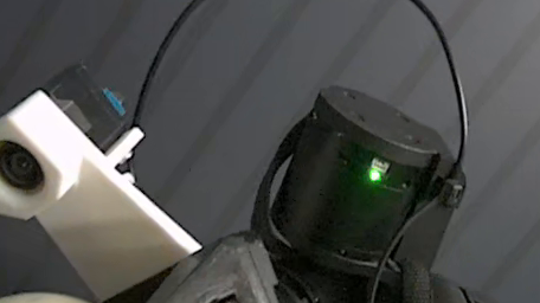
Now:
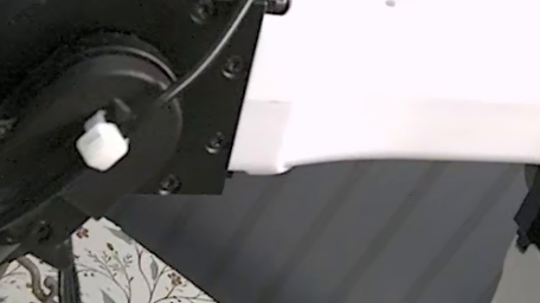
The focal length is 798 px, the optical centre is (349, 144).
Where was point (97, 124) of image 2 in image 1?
moved
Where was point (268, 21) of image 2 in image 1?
moved
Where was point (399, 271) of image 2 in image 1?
out of view
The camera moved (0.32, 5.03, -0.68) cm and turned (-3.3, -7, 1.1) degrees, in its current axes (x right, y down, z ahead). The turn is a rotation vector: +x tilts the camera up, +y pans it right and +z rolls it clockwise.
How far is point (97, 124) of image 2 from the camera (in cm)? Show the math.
In image 1: it moved, so can't triangulate
Estimated depth ≈ 18.4 cm
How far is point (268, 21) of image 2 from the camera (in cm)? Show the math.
In image 1: it moved, so can't triangulate
Estimated depth ≈ 20.8 cm
